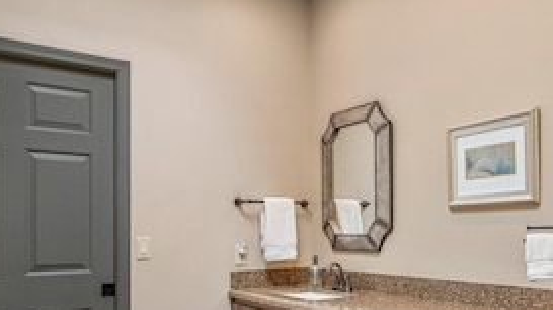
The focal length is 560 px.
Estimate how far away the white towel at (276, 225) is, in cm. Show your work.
Opposite edges: (277, 196), (279, 262)
Real size ≈ 39.2 cm
Apparent size = √((279 - 277)² + (262 - 196)²) = 66 px
Depth = focal length × real size / apparent size = 560 × 39.2 / 66 = 332.6 cm
